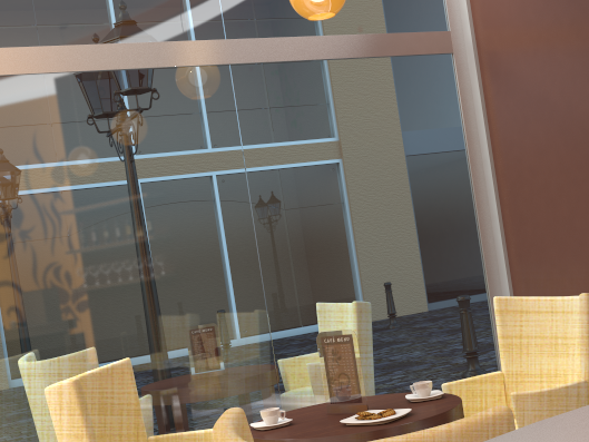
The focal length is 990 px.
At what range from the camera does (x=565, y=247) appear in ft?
19.0

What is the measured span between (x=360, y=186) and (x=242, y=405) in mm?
1506

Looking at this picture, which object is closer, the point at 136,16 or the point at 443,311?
the point at 136,16

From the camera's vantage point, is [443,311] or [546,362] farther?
[443,311]

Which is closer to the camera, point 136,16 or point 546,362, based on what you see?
point 546,362

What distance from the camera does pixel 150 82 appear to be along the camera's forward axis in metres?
5.55

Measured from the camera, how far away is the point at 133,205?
544 centimetres

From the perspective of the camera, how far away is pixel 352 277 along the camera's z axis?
594 cm

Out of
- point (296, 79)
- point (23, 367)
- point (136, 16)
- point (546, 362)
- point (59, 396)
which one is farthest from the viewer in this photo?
point (296, 79)

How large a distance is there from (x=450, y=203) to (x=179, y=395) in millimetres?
2125

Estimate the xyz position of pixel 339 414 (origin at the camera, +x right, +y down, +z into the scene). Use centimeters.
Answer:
(18, 78, 393)

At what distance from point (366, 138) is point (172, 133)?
1.23m

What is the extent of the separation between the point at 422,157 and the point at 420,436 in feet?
15.6

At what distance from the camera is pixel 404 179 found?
20.2 feet

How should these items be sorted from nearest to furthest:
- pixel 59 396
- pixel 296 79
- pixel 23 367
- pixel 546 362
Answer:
1. pixel 59 396
2. pixel 546 362
3. pixel 23 367
4. pixel 296 79

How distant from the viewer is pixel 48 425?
5.13 m

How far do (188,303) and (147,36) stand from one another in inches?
59.1

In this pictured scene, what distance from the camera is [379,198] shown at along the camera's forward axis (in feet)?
19.9

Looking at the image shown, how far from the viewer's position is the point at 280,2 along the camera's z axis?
5927 mm

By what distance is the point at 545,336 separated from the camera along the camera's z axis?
173 inches

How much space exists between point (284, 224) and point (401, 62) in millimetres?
1320

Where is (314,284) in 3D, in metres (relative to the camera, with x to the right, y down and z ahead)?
(0.12, 0.38, 5.83)

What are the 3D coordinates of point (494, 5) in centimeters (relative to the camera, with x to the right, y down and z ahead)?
(124, -134, 615)
